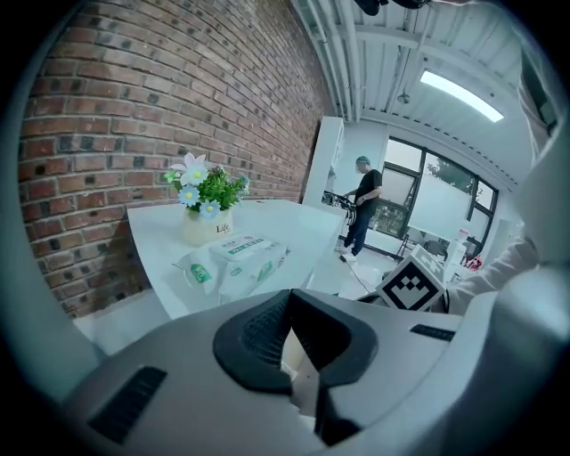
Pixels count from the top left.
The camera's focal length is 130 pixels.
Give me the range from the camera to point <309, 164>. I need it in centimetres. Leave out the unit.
171.6
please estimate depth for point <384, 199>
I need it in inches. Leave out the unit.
101.3
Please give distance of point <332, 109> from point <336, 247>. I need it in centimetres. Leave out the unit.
245.0
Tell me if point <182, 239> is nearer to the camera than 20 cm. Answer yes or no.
no
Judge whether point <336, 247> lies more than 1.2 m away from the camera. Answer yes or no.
yes
